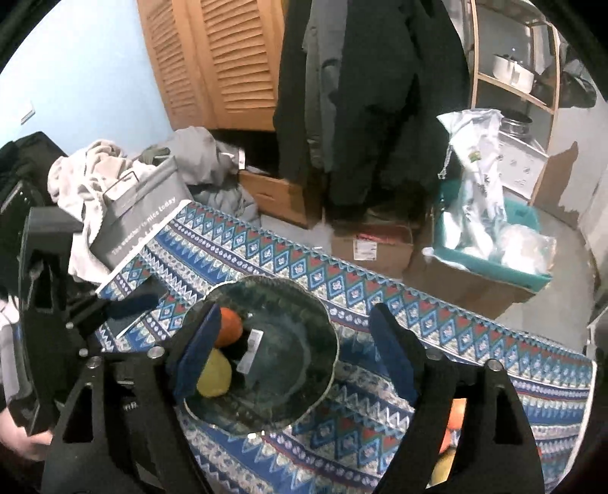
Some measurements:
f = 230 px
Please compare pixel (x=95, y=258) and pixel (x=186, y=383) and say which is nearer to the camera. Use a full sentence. Measured from the camera, the closer of pixel (x=95, y=258) and pixel (x=186, y=383) is pixel (x=186, y=383).
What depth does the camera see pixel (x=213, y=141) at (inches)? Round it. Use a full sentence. From where the picture was taken, pixel (x=213, y=141) is about 31 inches away.
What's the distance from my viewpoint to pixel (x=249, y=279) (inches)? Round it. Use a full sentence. The distance between the camera and pixel (x=249, y=279) comes out to 15 inches.
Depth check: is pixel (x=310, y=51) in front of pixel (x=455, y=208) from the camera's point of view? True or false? True
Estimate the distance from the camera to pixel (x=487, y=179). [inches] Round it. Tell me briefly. The distance between the lens and pixel (x=487, y=179) is 16 inches.
